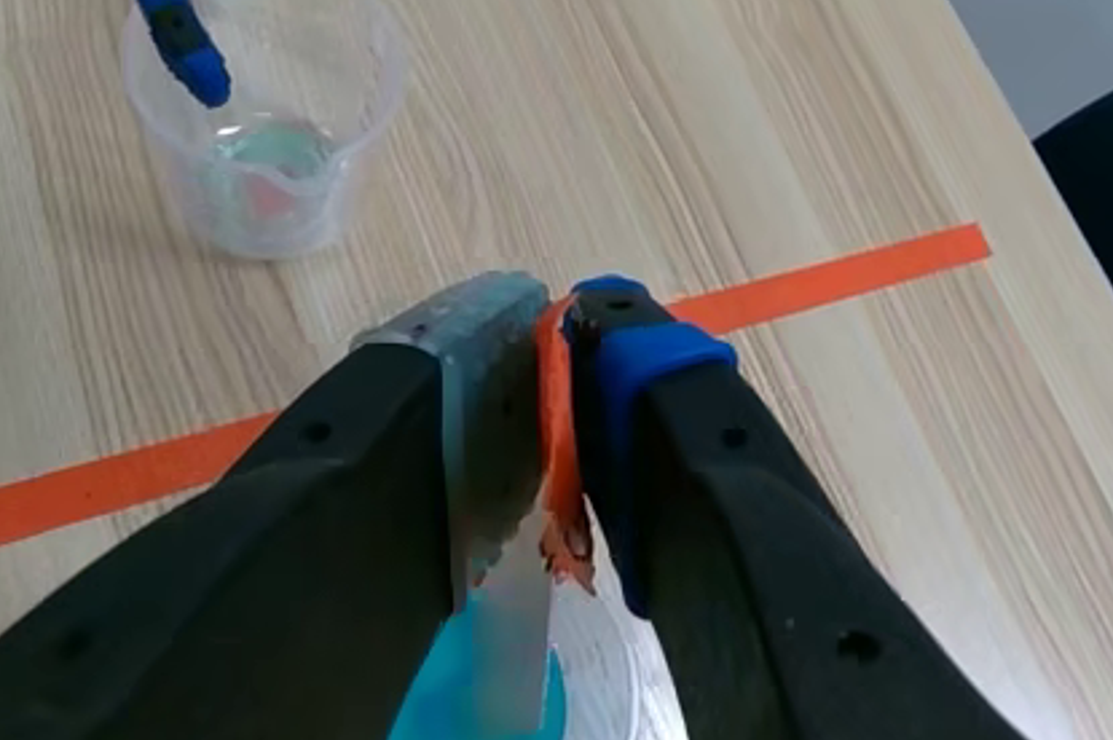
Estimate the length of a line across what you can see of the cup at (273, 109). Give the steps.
Actual size ≈ 8.4 cm
Edge pixels: (136, 114), (396, 106)
Size in the image = √((396 - 136)² + (114 - 106)²) = 260 px
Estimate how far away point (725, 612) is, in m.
0.077
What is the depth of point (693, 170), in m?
0.503
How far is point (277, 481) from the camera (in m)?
0.080
